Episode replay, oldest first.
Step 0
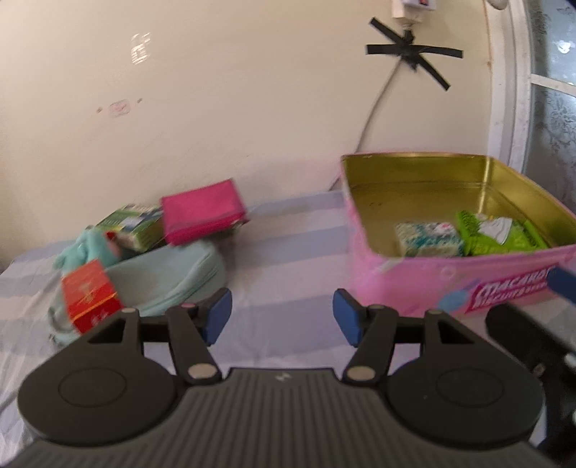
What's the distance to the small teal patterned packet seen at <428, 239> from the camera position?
Depth: 26.1 cm.
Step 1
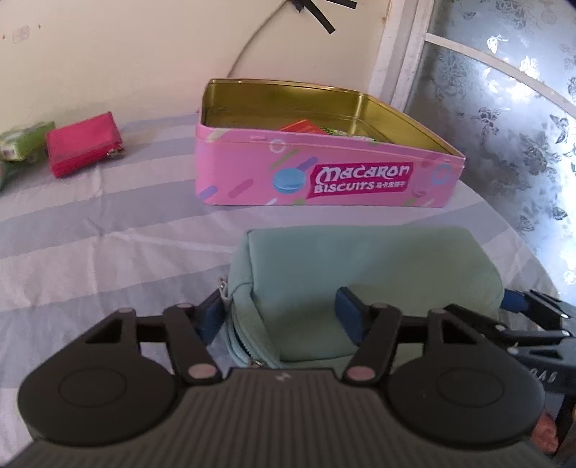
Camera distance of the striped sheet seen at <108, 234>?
About 19.1 cm from the camera.
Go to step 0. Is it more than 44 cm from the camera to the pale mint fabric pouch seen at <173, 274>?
no
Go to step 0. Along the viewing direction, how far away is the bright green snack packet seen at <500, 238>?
Close to 24.1 cm.
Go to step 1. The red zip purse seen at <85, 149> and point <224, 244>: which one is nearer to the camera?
Point <224, 244> is nearer the lens.
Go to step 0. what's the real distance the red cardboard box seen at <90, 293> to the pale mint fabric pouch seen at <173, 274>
They're about 9.1 cm apart.
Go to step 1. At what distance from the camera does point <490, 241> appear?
The depth is 26.6 cm.
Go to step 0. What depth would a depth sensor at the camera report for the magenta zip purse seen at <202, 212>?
I'd say 30.3 cm.
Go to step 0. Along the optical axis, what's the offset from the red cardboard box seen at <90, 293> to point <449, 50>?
Point <449, 50> is farther by 15.3 cm.
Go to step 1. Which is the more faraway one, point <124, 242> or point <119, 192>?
Point <119, 192>, I'd say.
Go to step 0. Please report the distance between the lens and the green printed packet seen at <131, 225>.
Looks like 31.9 cm.
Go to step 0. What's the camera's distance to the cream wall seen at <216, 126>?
It's roughly 39.3 cm from the lens.
